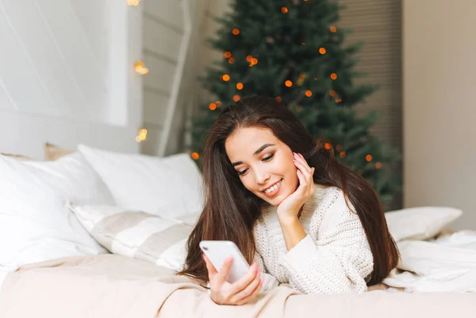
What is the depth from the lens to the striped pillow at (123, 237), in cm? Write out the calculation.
Edges: (69, 206), (187, 240)
Physical size across the line of sight ≈ 37.4 cm
Size in the image = √((187 − 69)² + (240 − 206)²) = 123 px
Focal length ≈ 520 px
Distance = focal length × physical size / size in the image = 520 × 37.4 / 123 = 158.1 cm
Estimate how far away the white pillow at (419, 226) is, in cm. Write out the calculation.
Edges: (386, 221), (462, 214)
Physical size across the line of sight ≈ 26.4 cm
Size in the image = √((462 − 386)² + (221 − 214)²) = 76 px
Distance = focal length × physical size / size in the image = 520 × 26.4 / 76 = 180.6 cm
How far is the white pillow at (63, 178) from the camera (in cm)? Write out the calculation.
Edges: (23, 162), (114, 203)
Physical size across the line of sight ≈ 34.1 cm
Size in the image = √((114 − 23)² + (203 − 162)²) = 100 px
Distance = focal length × physical size / size in the image = 520 × 34.1 / 100 = 177.3 cm
